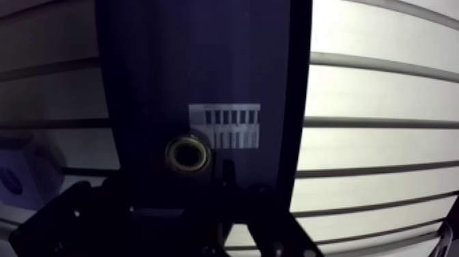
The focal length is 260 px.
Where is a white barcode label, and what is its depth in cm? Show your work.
Location: (227, 122)
Edge pixels: (190, 126), (259, 126)
Size in pixels = 259 − 190 = 69 px
True size ≈ 4.9 cm
Depth = focal length × true size ÷ size in pixels = 260 × 4.9 ÷ 69 = 18.5 cm
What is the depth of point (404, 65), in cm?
17.6
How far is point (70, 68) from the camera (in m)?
0.174
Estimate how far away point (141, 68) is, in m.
0.169
